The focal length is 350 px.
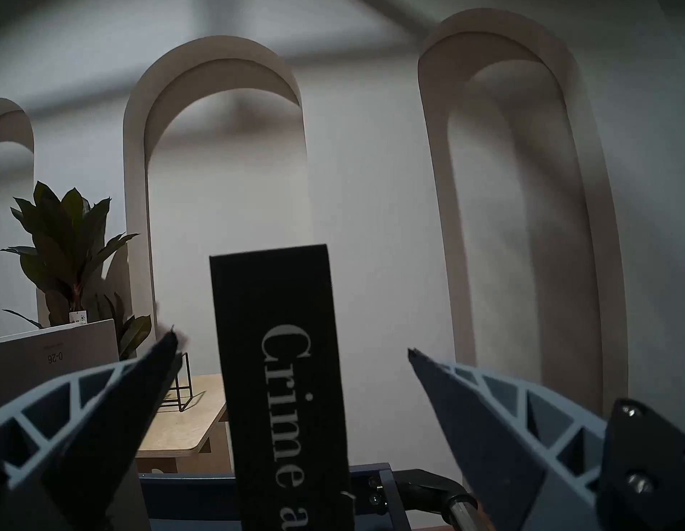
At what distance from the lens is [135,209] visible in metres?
1.425

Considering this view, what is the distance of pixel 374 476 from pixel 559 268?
1602 mm

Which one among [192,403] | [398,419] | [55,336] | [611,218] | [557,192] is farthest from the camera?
[557,192]

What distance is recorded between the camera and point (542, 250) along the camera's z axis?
5.288 feet

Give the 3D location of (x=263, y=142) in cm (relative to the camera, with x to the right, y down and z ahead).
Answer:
(-35.5, -56.7, 156.6)

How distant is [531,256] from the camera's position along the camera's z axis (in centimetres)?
160.9

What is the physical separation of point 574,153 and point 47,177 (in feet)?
8.096

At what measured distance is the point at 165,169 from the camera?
5.080 feet

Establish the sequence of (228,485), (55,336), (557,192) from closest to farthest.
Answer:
(55,336), (228,485), (557,192)

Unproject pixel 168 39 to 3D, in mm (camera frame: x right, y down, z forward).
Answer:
(-765, -1024, 1383)

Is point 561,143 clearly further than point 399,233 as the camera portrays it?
Yes

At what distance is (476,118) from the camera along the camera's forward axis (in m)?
1.625

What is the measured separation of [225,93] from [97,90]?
596 mm

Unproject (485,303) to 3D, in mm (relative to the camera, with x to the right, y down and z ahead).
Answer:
(638, 170, 1595)

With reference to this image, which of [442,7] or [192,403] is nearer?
[192,403]

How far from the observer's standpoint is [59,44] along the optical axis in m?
1.354

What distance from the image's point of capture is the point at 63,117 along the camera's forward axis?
1343 millimetres

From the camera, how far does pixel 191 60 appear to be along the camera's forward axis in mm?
1504

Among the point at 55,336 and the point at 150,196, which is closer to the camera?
the point at 55,336

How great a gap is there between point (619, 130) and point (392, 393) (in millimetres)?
1522

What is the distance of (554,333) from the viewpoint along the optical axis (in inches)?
63.01

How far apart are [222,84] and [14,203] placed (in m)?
1.274

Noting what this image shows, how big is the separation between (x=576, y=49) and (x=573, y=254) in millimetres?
952
